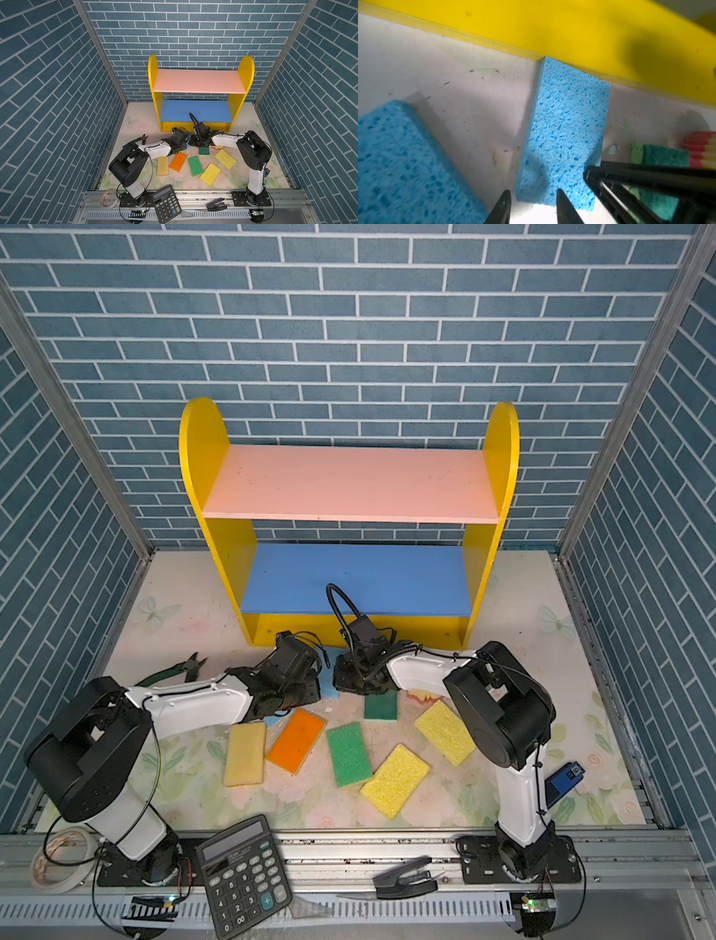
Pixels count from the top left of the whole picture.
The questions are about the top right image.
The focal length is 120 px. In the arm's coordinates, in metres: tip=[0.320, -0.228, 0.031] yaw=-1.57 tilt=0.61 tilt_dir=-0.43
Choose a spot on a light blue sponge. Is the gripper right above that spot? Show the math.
Light blue sponge: pixel (396, 165)
Going straight down, the gripper lands at: (530, 195)
Error right in the image ≈ -0.088 m
Error up in the image ≈ 0.024 m
Image right, in the arm's axes = (cos(yaw), sin(yaw)) = (cos(-1.57), sin(-1.57)) = (0.001, -1.000)
Image up, in the arm's axes = (-sin(yaw), cos(yaw)) = (1.000, 0.001)
Move = error right · image right + error up · image up = -0.088 · (0.001, -1.000) + 0.024 · (1.000, 0.001) = (0.024, 0.088) m
Target = tip + move = (0.320, -0.228) + (0.024, 0.088) = (0.344, -0.140) m
Length of the move = √(0.024² + 0.088²) = 0.091 m
Lined up (within 0.02 m)? 0.091 ≥ 0.02, so no
